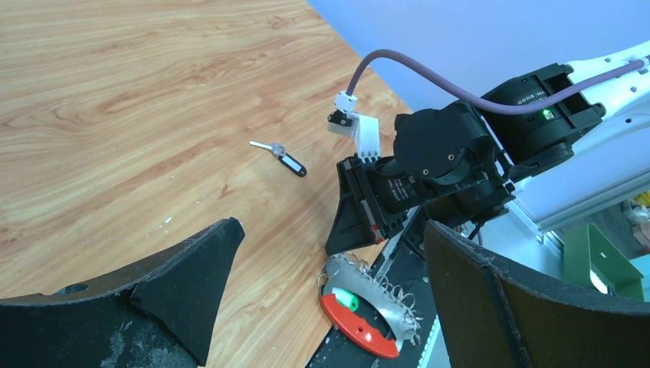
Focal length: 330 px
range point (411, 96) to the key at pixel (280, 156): 47 cm
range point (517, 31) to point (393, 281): 55 cm
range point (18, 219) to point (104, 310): 31 cm
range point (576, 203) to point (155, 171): 83 cm
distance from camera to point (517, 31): 64 cm
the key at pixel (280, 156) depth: 47 cm
